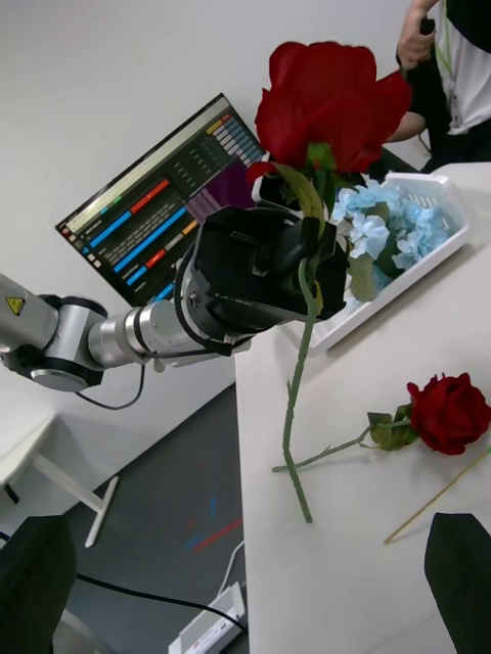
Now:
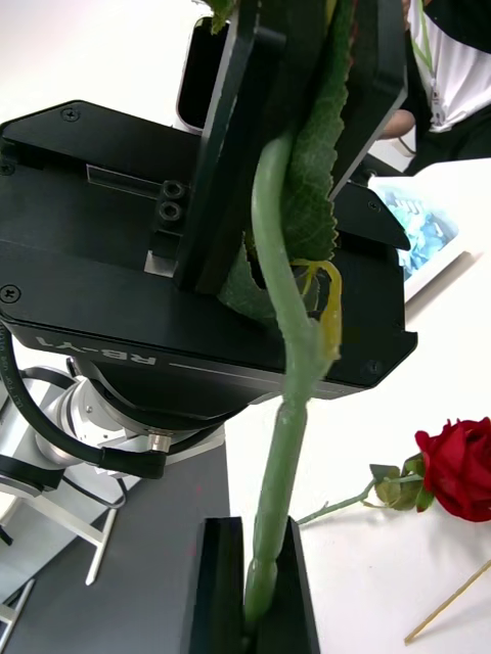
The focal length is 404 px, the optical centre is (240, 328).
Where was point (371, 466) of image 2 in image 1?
[369, 414]
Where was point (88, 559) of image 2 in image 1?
[88, 524]
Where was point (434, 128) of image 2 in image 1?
[452, 130]
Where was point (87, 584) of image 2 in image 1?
[86, 546]
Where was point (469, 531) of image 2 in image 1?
[444, 464]
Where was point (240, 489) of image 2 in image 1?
[250, 442]
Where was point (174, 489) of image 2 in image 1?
[175, 463]
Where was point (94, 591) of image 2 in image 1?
[93, 552]
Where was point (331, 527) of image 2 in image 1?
[331, 467]
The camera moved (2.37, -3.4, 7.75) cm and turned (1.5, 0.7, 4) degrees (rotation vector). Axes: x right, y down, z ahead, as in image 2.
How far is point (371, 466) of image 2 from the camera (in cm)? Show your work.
Match in image 1: (369, 414)
Lens distortion: small
With the camera's turn undone = (369, 414) rotated by (-1.5, -0.7, -4) degrees = (370, 416)
Parallax in y = 416 - 466 = -50 px
Pixels from centre = 416 - 328 = 88 px
Depth = (focal length * move down - pixels from centre * move ahead) / parallax = (404 * (-3.4) - 88 * 7.75) / (-50) = (-1373.6 - 682) / (-50) = -2055.6 / (-50) = 41.1 cm
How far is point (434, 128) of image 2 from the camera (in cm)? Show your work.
Match in image 1: (452, 130)
Lens distortion: small
With the camera's turn undone = (452, 130) rotated by (-1.5, -0.7, -4) degrees = (429, 130)
Parallax in x = 429 - 434 = -5 px, too small to triangulate
Depth: about 134.6 cm
